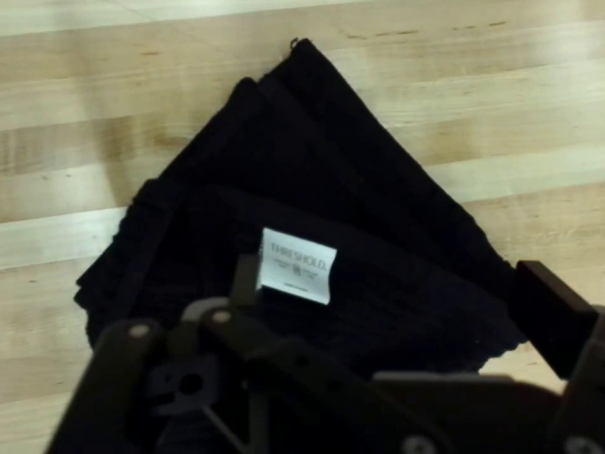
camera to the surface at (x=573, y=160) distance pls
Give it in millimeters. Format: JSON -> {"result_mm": 307}
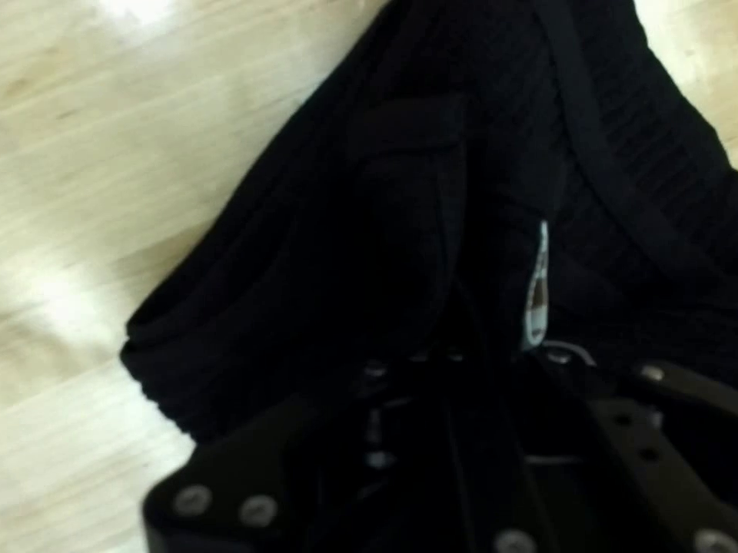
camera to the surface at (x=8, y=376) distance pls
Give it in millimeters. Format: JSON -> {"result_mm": 167}
